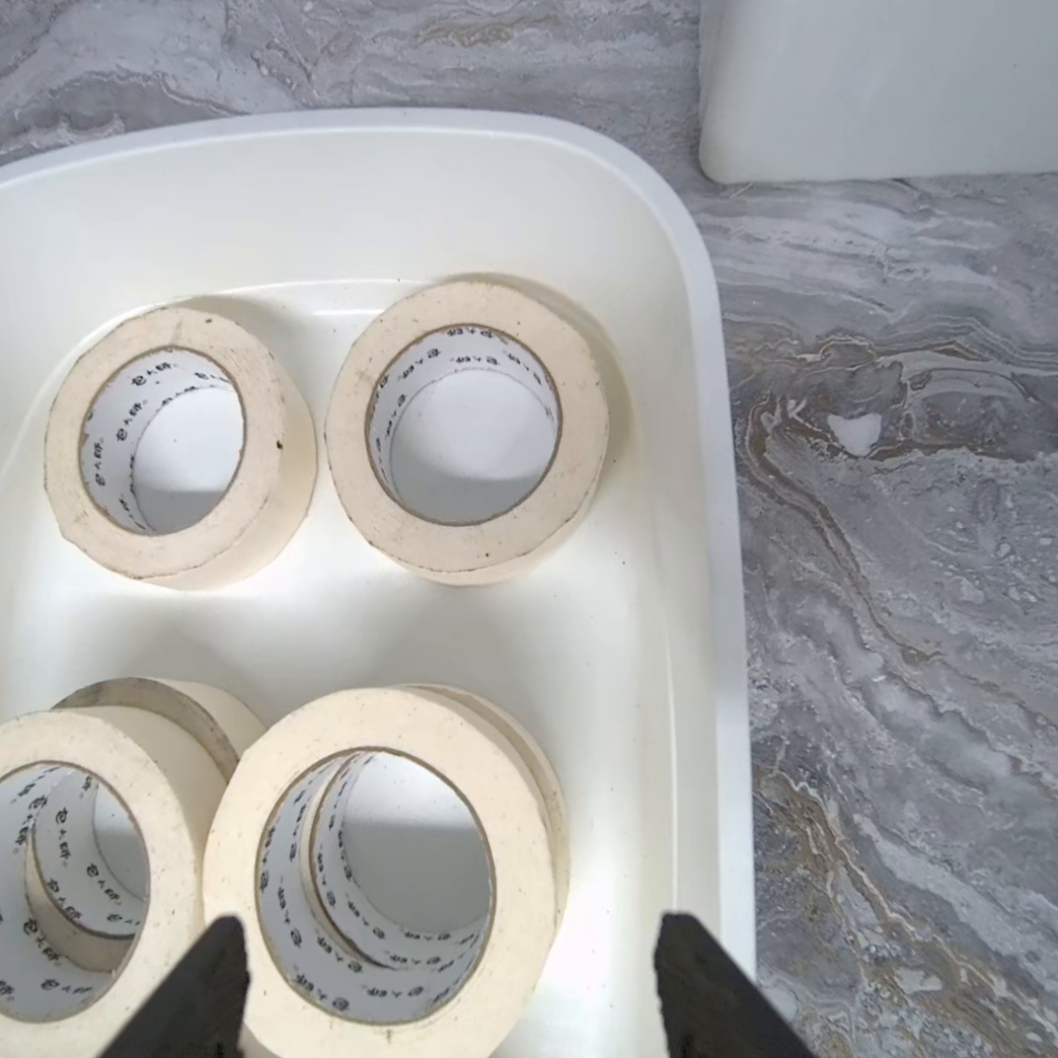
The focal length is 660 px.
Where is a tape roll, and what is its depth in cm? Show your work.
Position in the image: (183, 540)
Edges: (149, 580), (215, 314)
Size in pixels = sqrt((215 - 149)^2 + (580 - 314)^2) = 274 px
Real size: about 11.6 cm
Depth = focal length * real size / size in pixels = 660 * 11.6 / 274 = 27.9 cm
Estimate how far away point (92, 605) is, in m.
0.324
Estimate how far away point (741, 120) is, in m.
0.268
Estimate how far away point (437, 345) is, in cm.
29.2
